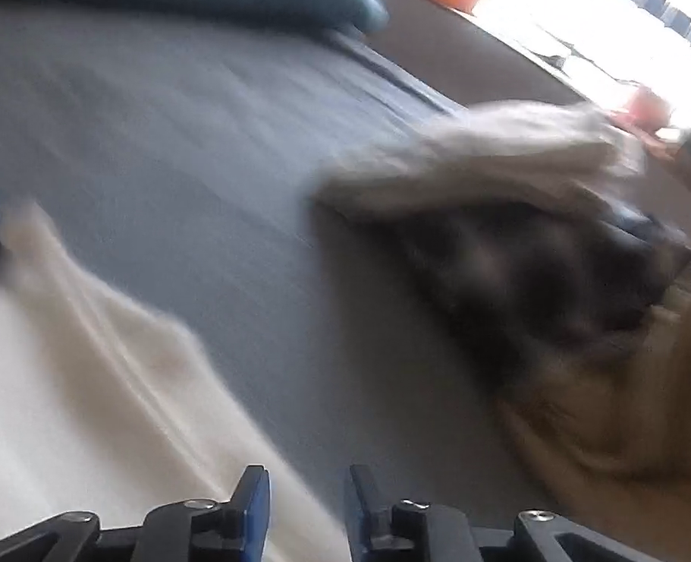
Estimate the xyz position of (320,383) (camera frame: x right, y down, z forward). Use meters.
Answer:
(-0.012, 0.051, 0.276)

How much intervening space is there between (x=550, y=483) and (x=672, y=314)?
124 millimetres

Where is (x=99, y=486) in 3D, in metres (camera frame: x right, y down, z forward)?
(-0.079, 0.065, 0.161)

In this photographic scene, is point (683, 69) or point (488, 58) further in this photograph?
point (683, 69)

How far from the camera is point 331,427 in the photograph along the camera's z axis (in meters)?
0.255

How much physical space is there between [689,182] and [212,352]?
1.659 metres

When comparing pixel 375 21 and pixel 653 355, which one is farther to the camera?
pixel 375 21

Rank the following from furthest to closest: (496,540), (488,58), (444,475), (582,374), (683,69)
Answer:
(683,69)
(488,58)
(582,374)
(444,475)
(496,540)

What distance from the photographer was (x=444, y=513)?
90mm

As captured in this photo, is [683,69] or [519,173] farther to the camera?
[683,69]

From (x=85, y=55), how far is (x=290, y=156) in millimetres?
229

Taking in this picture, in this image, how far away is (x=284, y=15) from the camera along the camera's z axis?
835 mm

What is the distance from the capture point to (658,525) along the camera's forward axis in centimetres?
25.7

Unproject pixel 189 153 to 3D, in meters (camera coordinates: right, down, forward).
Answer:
(-0.115, -0.097, 0.403)

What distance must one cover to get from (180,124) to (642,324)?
0.375 metres

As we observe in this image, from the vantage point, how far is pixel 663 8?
1.821 m

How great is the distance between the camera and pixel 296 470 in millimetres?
227

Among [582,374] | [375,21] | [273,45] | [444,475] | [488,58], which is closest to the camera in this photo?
[444,475]

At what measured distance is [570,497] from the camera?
0.280 metres

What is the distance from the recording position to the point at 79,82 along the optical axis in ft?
1.377

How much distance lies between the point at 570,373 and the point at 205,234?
0.231 m

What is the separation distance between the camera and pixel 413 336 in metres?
0.346

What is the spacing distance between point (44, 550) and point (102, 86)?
446mm
